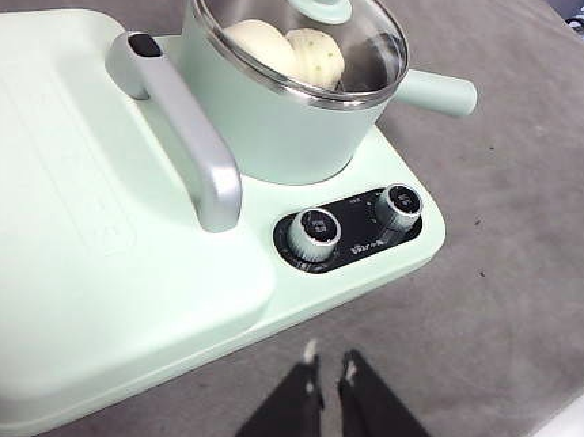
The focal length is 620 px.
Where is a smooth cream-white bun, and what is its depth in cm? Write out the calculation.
Position in the image: (254, 34)
Opposite edges: (238, 22), (296, 66)
Span in the image = √((296 − 238)² + (66 − 22)²) = 73 px
True span ≈ 4.9 cm
Distance = focal length × true span ÷ span in the image = 620 × 4.9 ÷ 73 = 41.6 cm
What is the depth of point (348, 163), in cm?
49.4
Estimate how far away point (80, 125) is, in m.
0.366
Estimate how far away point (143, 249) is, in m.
0.333
